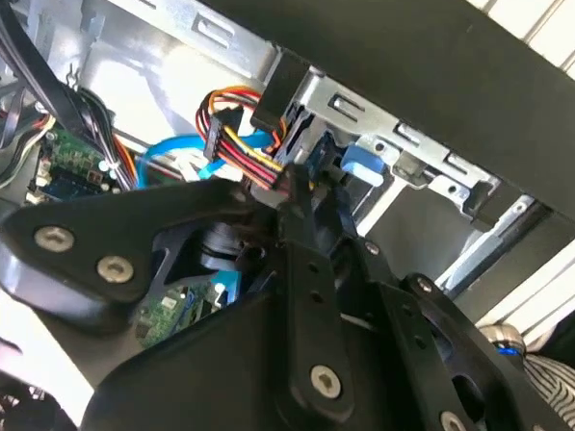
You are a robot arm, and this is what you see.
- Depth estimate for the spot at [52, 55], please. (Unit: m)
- Approximately 0.216 metres.
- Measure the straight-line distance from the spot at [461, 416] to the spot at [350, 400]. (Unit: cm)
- Approximately 2.5 centimetres.
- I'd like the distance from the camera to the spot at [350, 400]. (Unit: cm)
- Approximately 6.4 centimetres.
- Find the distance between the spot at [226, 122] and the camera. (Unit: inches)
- Approximately 6.1 inches.
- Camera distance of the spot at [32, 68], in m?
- Approximately 0.159 metres.
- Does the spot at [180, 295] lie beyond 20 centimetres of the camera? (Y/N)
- Y.
